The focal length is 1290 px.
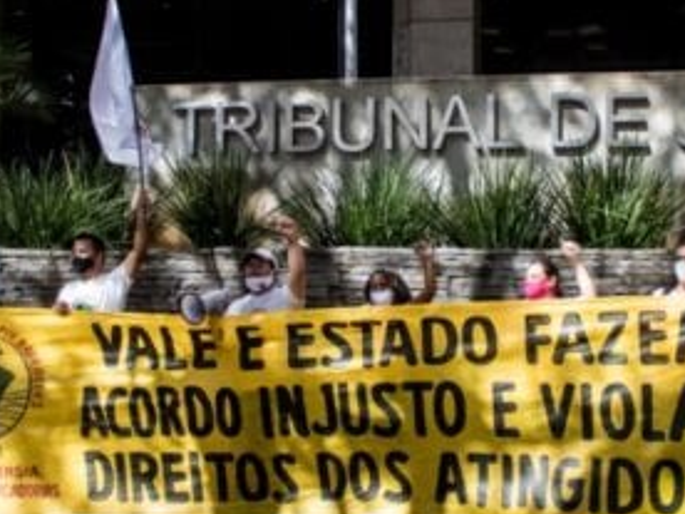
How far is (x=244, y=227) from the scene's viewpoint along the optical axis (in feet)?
36.7

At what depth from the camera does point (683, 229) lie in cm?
1108

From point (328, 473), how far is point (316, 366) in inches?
27.0

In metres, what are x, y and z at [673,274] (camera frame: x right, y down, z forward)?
(2.44, 0.13, 9.37)

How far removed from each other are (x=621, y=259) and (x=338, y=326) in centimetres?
244

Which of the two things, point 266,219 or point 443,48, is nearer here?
point 266,219

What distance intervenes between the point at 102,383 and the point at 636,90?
217 inches

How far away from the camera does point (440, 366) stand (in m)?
8.08

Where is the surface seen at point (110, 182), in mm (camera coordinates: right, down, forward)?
(-2132, -687, 12028)

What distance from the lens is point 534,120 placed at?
1163 cm

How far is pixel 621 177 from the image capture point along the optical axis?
414 inches

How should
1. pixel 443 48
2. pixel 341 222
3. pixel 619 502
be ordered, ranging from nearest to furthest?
pixel 619 502 < pixel 341 222 < pixel 443 48

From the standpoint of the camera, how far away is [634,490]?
7.66 meters

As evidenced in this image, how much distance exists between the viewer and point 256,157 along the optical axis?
12.0m

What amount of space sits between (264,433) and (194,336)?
2.65ft

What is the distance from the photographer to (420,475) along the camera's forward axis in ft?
26.4

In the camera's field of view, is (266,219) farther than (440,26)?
No

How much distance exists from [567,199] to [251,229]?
8.95 feet

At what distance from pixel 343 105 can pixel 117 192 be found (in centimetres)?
226

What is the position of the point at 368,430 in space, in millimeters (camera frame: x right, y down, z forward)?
(168, 1103, 8192)

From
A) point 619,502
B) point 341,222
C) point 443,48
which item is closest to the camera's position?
point 619,502

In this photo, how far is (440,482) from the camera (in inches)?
316

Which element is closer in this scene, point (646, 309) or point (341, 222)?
point (646, 309)
